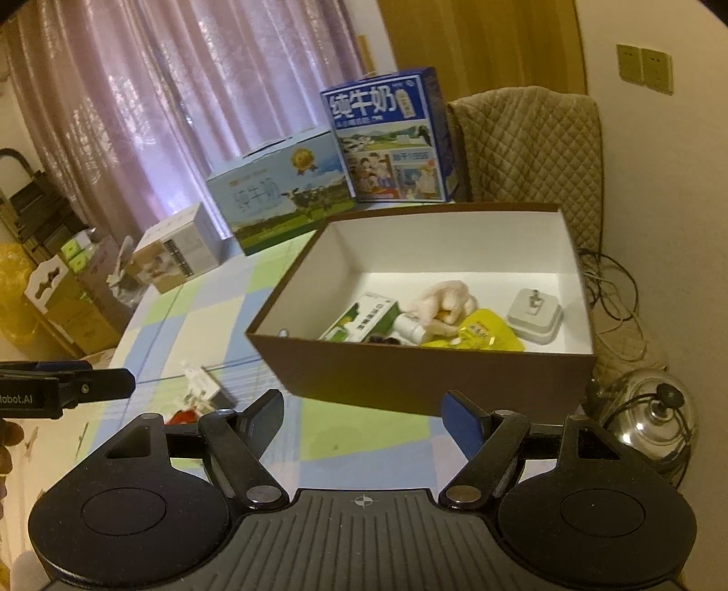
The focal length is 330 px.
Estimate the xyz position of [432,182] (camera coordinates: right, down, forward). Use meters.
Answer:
(0.141, -0.268, 0.648)

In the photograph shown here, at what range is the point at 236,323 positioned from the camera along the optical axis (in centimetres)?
57.6

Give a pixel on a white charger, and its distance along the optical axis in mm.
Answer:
[534, 314], 369 mm

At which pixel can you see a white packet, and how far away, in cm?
(200, 380), 44.3 cm

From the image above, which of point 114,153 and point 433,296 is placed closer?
point 433,296

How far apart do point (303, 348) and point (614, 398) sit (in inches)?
19.75

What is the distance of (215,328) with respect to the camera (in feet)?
1.921

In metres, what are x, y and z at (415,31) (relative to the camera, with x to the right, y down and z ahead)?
(0.112, -0.609, 0.537)

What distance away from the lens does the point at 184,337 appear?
1.951 ft

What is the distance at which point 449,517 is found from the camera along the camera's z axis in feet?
0.167

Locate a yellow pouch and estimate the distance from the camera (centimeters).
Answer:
[478, 331], 38.9 centimeters

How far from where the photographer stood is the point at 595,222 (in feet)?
2.547

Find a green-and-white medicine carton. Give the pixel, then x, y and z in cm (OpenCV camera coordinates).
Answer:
(361, 318), at (-0.1, 0.5, 44.9)

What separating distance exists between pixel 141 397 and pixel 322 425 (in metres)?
0.370

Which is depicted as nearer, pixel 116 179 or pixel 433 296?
pixel 433 296

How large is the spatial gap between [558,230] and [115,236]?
6.992 ft

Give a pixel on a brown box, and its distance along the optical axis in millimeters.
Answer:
[409, 378], 311 millimeters

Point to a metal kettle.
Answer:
[650, 418]

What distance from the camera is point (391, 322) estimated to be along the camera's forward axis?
0.455m

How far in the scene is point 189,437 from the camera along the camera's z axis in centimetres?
7.9

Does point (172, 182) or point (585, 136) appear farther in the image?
point (172, 182)

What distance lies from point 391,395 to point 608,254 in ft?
2.842

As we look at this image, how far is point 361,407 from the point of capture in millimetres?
388
